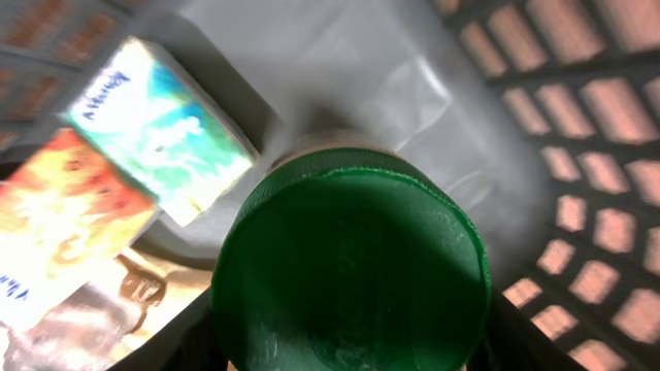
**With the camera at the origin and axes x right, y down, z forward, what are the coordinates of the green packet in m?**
(-0.081, -0.031, 0.145)

